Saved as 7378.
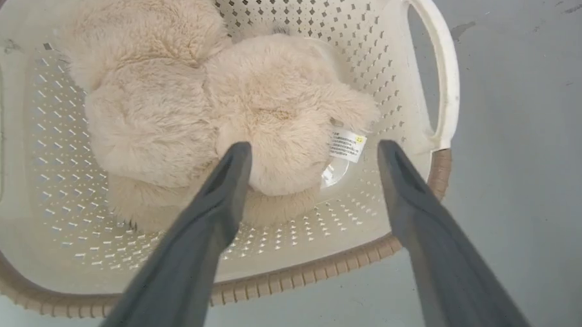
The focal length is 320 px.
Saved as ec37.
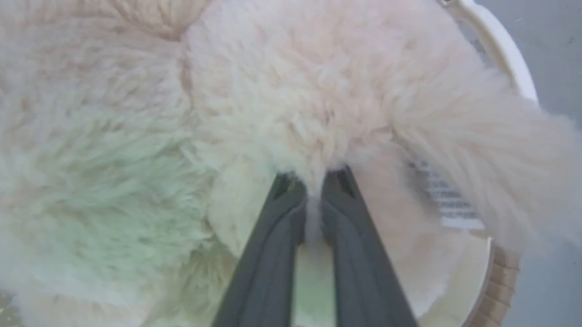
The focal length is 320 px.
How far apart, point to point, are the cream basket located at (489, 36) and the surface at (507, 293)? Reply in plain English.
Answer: The Euclidean distance from the cream basket located at (489, 36) to the surface at (507, 293) measures 0.113m.
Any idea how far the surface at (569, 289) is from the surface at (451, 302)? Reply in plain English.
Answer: The 3D distance between the surface at (569, 289) and the surface at (451, 302) comes to 0.252m.
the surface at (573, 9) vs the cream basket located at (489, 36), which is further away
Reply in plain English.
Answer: Of the surface at (573, 9) and the cream basket located at (489, 36), the more remote from the camera is the surface at (573, 9).
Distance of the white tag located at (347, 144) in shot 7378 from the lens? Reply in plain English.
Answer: Along the camera's viewing axis, the white tag located at (347, 144) in shot 7378 is 0.252m out.
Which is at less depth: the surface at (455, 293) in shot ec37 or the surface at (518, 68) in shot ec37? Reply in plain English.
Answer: The nearer to the camera, of the surface at (455, 293) in shot ec37 and the surface at (518, 68) in shot ec37, is the surface at (518, 68) in shot ec37.
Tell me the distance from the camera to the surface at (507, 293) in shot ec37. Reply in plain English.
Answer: From the lens, the surface at (507, 293) in shot ec37 is about 0.132m away.
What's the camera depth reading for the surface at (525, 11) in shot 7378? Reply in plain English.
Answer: In camera coordinates, the surface at (525, 11) in shot 7378 has a depth of 0.347m.
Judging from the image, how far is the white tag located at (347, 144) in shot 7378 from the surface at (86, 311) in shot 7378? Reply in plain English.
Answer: Going straight from the white tag located at (347, 144) in shot 7378 to the surface at (86, 311) in shot 7378 covers 0.193m.
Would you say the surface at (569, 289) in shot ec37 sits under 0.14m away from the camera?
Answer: no
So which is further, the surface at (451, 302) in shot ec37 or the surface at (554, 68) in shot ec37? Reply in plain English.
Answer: Between the surface at (451, 302) in shot ec37 and the surface at (554, 68) in shot ec37, the more distant from the lens is the surface at (554, 68) in shot ec37.
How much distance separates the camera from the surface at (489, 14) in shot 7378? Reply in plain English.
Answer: The estimated depth of the surface at (489, 14) in shot 7378 from the camera is 0.350m.
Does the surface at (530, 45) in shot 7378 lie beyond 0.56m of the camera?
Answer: no
